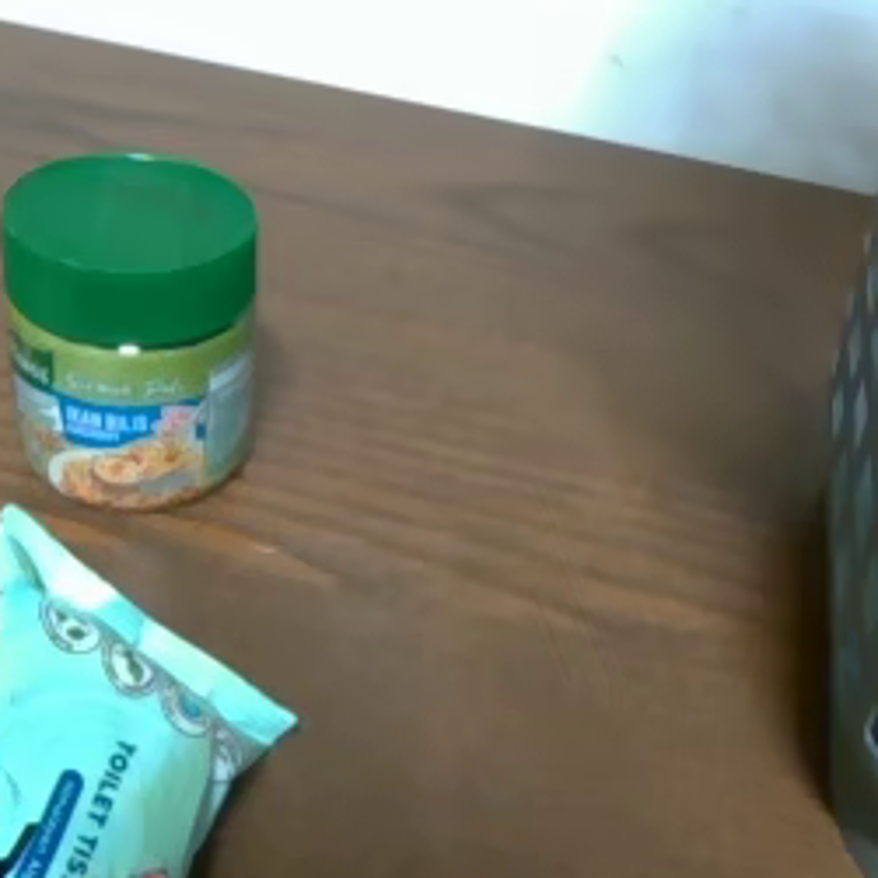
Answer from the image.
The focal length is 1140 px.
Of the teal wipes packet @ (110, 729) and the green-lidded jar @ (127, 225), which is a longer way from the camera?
green-lidded jar
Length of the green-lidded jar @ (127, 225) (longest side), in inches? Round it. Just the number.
4
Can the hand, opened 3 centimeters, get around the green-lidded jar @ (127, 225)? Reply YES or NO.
NO
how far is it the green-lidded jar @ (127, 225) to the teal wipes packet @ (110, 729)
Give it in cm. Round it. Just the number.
14
